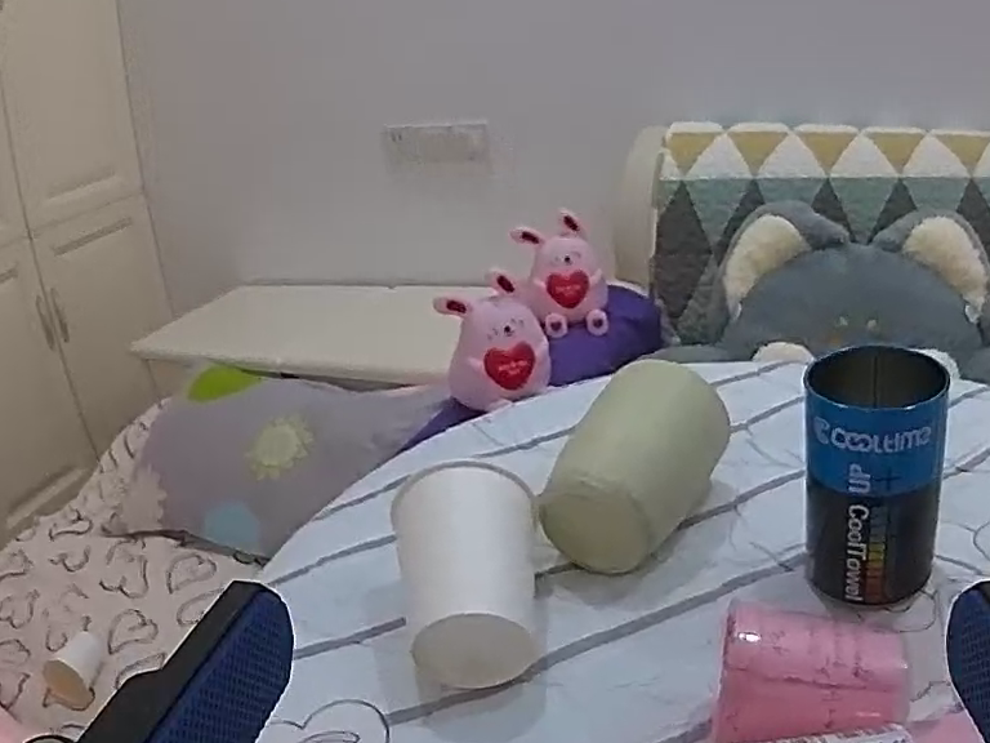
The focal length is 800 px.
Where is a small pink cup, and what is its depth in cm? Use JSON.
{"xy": [810, 666], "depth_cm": 25.1}
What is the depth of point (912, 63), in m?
1.156
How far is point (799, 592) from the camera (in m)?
0.369
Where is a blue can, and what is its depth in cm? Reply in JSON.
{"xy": [874, 472], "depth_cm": 32.0}
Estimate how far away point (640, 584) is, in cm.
38.3
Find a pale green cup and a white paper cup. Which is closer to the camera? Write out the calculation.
Pale green cup: at (633, 466), depth: about 38.3 cm
White paper cup: at (468, 575), depth: about 32.1 cm
Comparison: 32.1 < 38.3
Closer: white paper cup
